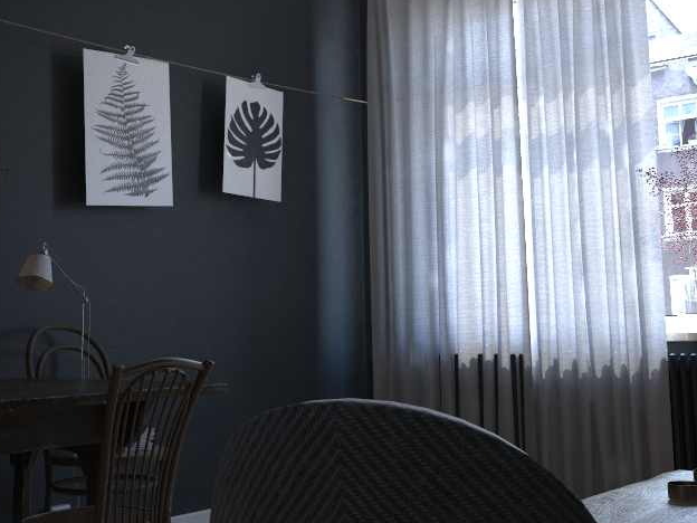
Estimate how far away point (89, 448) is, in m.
3.65
